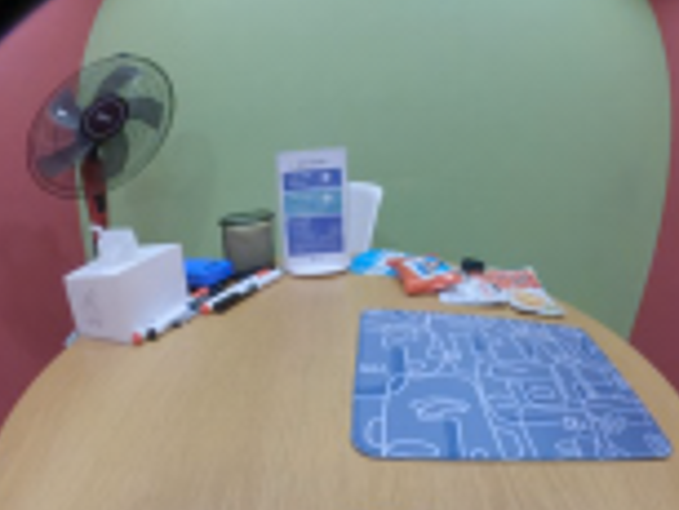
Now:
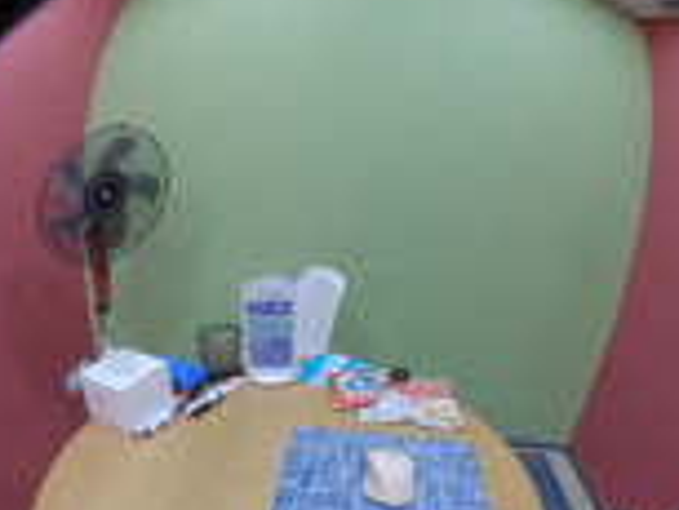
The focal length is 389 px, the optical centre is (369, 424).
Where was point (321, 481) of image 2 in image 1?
[419, 365]
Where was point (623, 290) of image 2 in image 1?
[661, 216]
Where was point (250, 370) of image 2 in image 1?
[289, 260]
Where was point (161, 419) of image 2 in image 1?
[172, 317]
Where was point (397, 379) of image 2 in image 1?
[470, 268]
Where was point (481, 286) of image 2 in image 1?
[521, 205]
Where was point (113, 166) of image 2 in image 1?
[111, 91]
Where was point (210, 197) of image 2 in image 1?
[218, 126]
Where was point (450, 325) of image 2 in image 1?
[491, 248]
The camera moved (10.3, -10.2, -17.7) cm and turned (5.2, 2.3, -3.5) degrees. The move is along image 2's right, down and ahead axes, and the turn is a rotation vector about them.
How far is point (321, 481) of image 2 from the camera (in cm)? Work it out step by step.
Same point in image 1: (419, 365)
Lens distortion: small
Corrected for the turn = (419, 365) rotated by (-5.2, -2.3, 3.5) degrees = (405, 404)
Parallax in x = 405 - 321 = 84 px
Pixels from centre = 405 - 369 = 36 px
Depth = (focal length · move right - pixels from centre · move ahead) / parallax = (389 · 10.3 - 36 · (-17.7)) / 84 = (4006.7 - (-637.2)) / 84 = 4643.9 / 84 = 55.3 cm
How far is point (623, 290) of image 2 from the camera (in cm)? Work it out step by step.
Same point in image 1: (661, 216)
Lens distortion: too large to triangulate
Estimated depth ≈ 139.4 cm
